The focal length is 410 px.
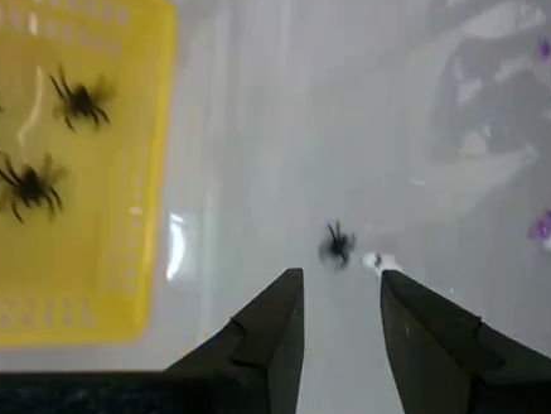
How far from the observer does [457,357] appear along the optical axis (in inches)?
2.41

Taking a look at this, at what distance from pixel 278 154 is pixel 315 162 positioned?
30 millimetres

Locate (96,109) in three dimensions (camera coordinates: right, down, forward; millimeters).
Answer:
(-93, -51, 222)

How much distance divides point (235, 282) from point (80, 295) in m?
0.086

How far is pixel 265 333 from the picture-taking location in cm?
6.9

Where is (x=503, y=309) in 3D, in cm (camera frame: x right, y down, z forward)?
(22.2, 10.0, 37.8)

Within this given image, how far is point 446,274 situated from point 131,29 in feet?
0.974

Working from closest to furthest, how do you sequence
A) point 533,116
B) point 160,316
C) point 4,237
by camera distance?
point 4,237, point 160,316, point 533,116

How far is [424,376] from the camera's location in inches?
2.93

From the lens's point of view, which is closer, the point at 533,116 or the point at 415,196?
the point at 415,196

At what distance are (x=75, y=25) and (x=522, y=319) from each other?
1.451ft

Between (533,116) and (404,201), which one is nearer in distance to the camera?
(404,201)

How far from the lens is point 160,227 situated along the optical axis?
0.236m

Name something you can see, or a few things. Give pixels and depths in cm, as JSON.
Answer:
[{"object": "yellow basket", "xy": [140, 149], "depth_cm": 19.8}]

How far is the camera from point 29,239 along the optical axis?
0.664ft

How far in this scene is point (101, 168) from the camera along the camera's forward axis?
0.221 m

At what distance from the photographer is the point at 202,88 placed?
0.839 feet

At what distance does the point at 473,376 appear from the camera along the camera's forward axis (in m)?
0.057
